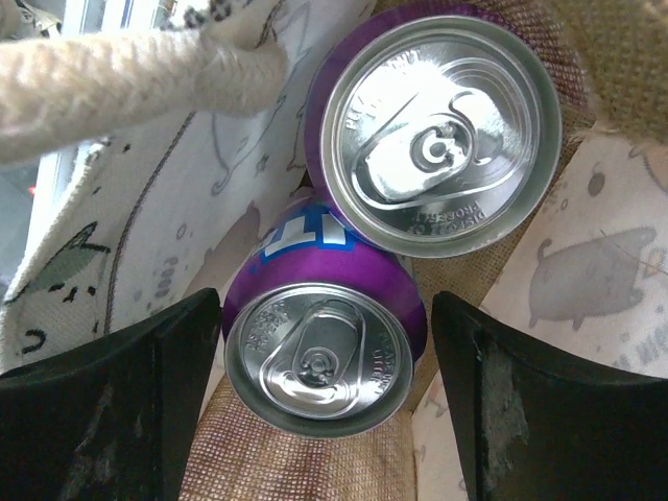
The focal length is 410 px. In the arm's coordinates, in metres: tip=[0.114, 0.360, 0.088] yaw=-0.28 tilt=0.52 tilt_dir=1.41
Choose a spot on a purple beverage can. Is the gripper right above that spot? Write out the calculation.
Purple beverage can: at (326, 317)
Spot straight below the gripper: (333, 293)
Error right in the image ≈ 0.002 m
Error up in the image ≈ 0.012 m, ignoring height (the point only appears below the landing spot because of the viewpoint)
Image right, in the arm's axes = (cos(yaw), sin(yaw)) = (cos(-0.28), sin(-0.28)) = (0.961, -0.276)
Image up, in the arm's axes = (-sin(yaw), cos(yaw)) = (0.276, 0.961)
Move = error right × image right + error up × image up = 0.002 × (0.961, -0.276) + 0.012 × (0.276, 0.961) = (0.005, 0.011) m
Target = tip + move = (0.114, 0.360) + (0.005, 0.011) = (0.119, 0.371) m
Length of the move = √(0.005² + 0.011²) = 0.012 m
Lined up (within 0.02 m)? 0.012 < 0.02, so yes
